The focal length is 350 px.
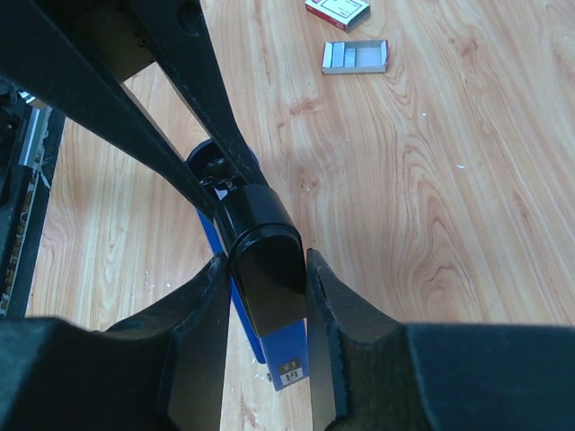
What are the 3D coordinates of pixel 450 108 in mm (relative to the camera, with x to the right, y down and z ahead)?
(160, -101, 335)

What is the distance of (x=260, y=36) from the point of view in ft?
1.380

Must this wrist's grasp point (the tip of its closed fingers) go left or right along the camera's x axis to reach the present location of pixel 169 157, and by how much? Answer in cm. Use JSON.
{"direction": "left", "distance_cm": 3.4}

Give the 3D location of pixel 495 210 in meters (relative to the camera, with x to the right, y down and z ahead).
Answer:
(0.174, -0.002, 0.286)

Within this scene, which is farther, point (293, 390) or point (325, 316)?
point (293, 390)

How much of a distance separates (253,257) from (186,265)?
0.691 feet

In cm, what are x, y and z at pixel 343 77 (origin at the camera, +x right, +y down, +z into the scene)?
(6.3, -14.5, 37.2)

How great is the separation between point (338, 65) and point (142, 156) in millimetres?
307

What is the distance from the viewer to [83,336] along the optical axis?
0.125 feet

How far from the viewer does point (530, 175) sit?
0.293m

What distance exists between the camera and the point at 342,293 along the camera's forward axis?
9.7 centimetres

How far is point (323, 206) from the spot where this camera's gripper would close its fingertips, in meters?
0.171

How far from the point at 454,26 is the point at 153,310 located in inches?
16.89

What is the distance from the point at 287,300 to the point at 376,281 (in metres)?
0.160

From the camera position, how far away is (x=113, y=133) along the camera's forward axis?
0.109m

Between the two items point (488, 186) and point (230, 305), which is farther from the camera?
point (488, 186)

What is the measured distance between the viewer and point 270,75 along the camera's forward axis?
15.40 inches

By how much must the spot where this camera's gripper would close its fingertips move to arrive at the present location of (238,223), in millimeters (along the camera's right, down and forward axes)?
(-10, -16, -28)

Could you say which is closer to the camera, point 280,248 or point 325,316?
point 325,316

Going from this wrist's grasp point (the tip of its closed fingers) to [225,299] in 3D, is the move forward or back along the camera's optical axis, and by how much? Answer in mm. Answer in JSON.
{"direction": "back", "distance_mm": 44}

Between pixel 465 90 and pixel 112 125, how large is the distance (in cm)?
34.1

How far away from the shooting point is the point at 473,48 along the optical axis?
36.0 centimetres

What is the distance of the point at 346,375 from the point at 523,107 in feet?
1.193

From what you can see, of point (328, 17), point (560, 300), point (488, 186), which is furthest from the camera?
point (328, 17)

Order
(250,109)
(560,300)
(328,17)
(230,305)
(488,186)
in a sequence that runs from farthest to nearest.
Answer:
(328,17) → (250,109) → (488,186) → (560,300) → (230,305)

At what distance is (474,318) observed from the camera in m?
0.255

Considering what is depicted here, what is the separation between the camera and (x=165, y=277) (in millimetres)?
309
